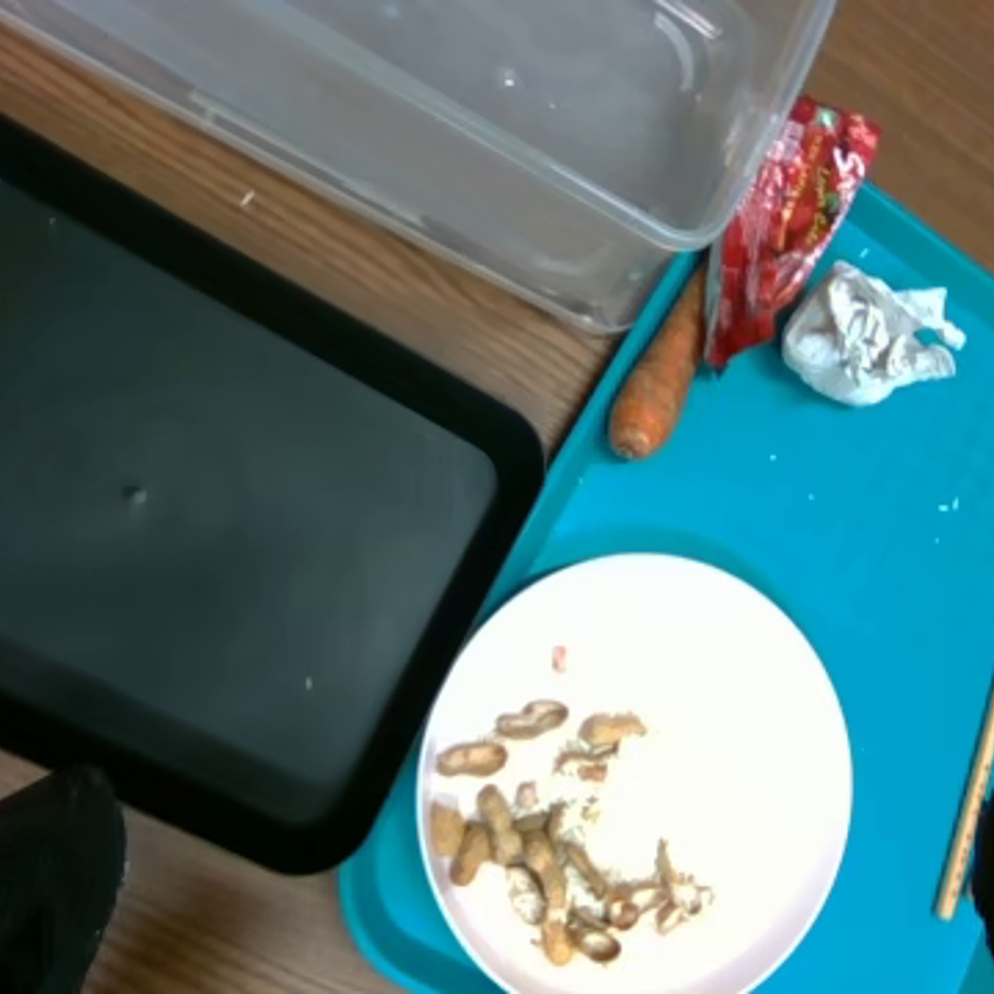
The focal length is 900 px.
Based on the image, should the gripper go right or left to steer clear of the teal tray located at (860, 509)?
1) right 2) left
Answer: 2
The camera is staying still. Which way should the snack wrapper located at (860, 354) move so it's centred from side to side in the photo?
1) left 2) right
Answer: 1
Does the red wrapper located at (780, 233) need moving right or left to be centred horizontally in the frame?
1) left 2) right
Answer: 1
Select up or down. In the frame, which way is the teal tray located at (860, 509) from the red wrapper located at (780, 233)?
1) up 2) down
Answer: 2
Relative to where the teal tray located at (860, 509) is in the frame, is the snack wrapper located at (860, 354) up or down?
1) up 2) down
Answer: 1
